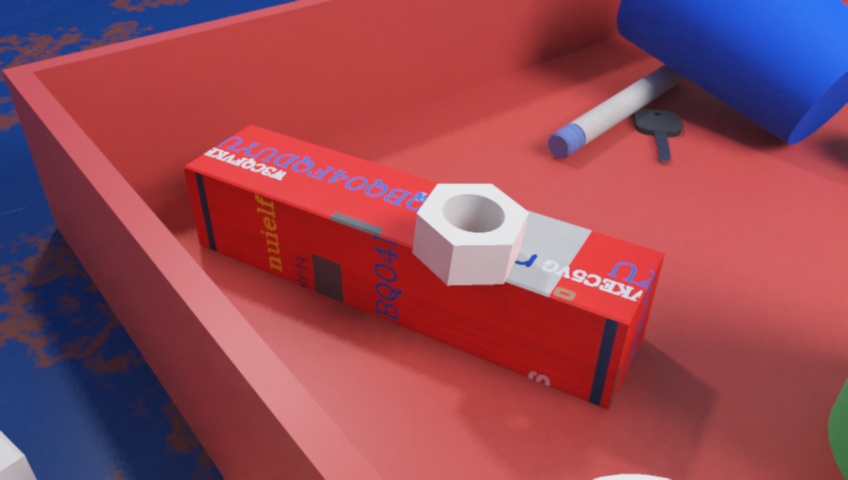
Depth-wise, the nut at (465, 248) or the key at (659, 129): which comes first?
That's the nut.
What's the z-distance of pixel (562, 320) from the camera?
Around 242 millimeters.
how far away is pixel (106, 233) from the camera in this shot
Roughly 241 millimeters from the viewpoint.
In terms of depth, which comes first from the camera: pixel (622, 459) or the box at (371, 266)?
That would be pixel (622, 459).
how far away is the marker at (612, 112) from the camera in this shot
Roughly 399 millimeters.
